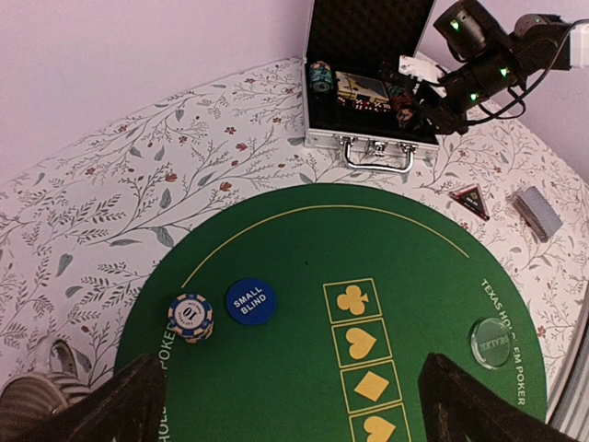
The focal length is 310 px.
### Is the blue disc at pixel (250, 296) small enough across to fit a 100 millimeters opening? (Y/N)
Y

